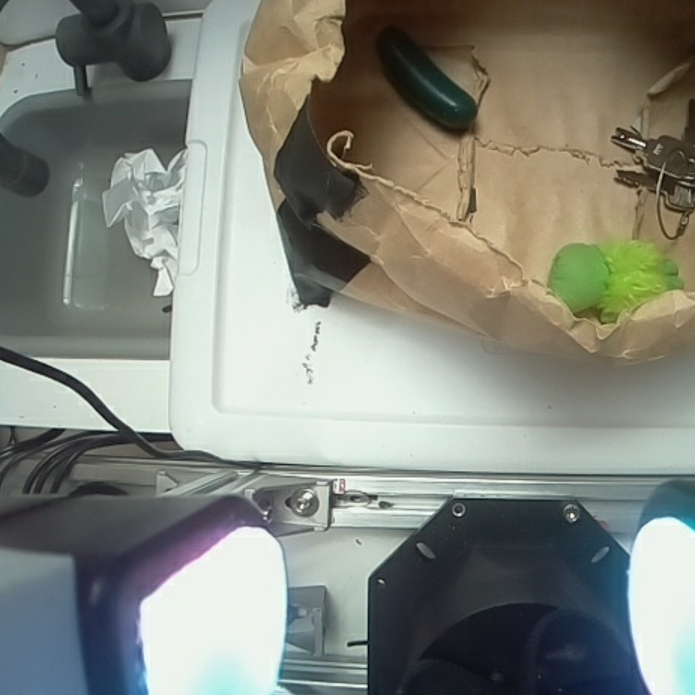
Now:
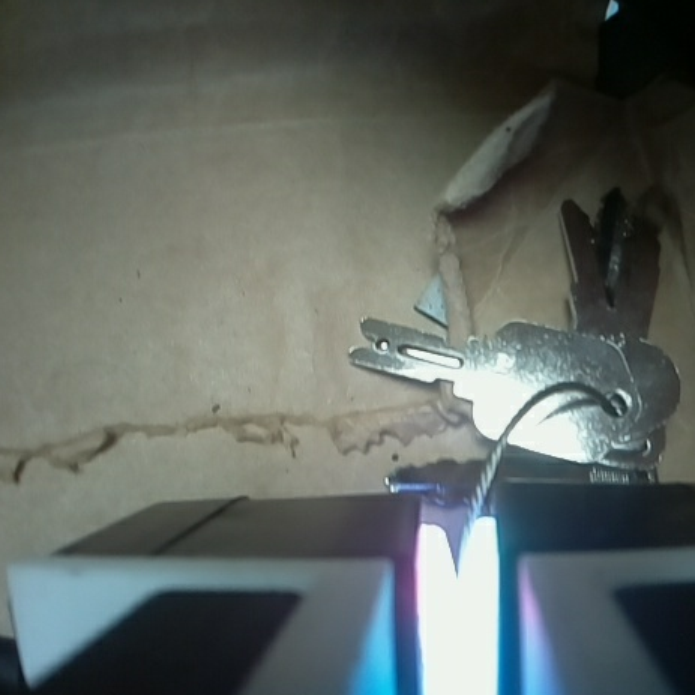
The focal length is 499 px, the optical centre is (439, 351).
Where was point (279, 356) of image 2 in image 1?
[587, 133]
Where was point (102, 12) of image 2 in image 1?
[545, 6]
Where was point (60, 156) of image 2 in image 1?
[523, 56]
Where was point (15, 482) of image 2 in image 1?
[510, 155]
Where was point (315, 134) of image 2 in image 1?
[607, 60]
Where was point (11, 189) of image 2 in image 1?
[506, 65]
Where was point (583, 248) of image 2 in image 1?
[692, 114]
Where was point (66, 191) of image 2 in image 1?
[525, 69]
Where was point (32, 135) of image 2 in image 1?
[513, 47]
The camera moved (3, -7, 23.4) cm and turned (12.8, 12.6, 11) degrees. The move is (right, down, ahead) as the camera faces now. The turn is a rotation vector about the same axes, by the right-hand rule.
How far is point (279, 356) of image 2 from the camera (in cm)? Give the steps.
Match in image 1: (587, 133)
Lens distortion: small
With the camera's turn undone = (587, 133) rotated by (-12.8, -12.6, -11) degrees = (438, 249)
Disparity in x = 438 - 279 = 159 px
Pixels from centre = 438 - 439 = -1 px
Depth = (focal length · move right - pixels from centre · move ahead) / disparity = (499 · 3 - (-1) · 23.4) / 159 = (1497 - (-23.4)) / 159 = 1520.4 / 159 = 9.6 cm
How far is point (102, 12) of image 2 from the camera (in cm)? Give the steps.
Match in image 1: (545, 6)
Lens distortion: too large to triangulate
Depth ≈ 9.1 cm
